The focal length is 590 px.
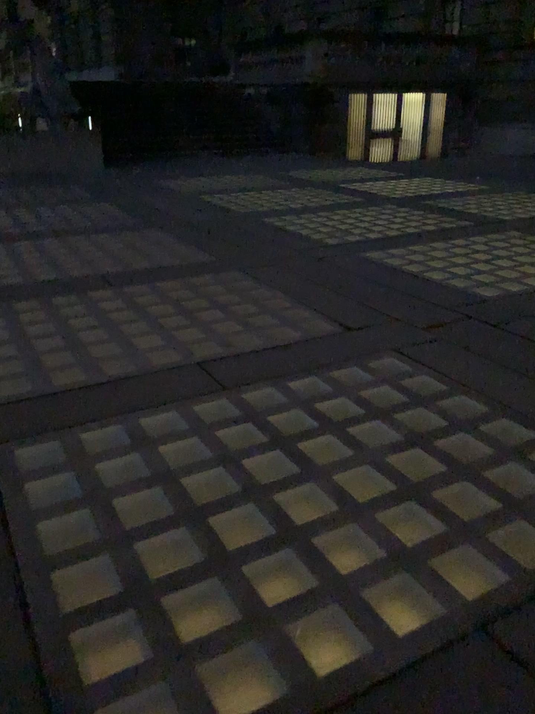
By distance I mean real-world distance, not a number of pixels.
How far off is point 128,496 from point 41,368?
1.35 metres

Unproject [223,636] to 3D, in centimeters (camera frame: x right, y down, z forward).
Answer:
(-12, 80, 166)

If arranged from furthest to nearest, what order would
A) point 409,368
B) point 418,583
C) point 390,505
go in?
point 409,368 > point 390,505 > point 418,583

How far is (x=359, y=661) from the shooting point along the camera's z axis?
1.58 meters

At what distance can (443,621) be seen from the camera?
1.71 metres

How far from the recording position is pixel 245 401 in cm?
295

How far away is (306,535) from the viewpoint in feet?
6.71

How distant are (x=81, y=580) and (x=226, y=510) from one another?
1.80 ft

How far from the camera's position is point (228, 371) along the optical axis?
327 centimetres

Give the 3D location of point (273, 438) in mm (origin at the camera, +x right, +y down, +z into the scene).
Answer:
(30, 396, 2652)

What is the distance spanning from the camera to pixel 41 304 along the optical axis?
426 cm

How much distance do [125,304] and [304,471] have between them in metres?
2.36

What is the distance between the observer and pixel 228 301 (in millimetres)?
4348

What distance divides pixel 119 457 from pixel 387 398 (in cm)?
133

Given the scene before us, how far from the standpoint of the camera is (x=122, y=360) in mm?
3406

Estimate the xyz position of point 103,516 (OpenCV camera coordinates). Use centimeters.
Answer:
(-58, 60, 212)

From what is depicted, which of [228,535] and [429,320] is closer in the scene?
[228,535]

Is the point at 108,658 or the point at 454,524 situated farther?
the point at 454,524

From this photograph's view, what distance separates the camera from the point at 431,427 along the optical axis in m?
2.72

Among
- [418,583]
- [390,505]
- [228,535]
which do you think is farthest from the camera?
[390,505]

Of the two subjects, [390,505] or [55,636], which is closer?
[55,636]

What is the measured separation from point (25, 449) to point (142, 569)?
951 millimetres

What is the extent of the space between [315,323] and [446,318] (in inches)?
35.5
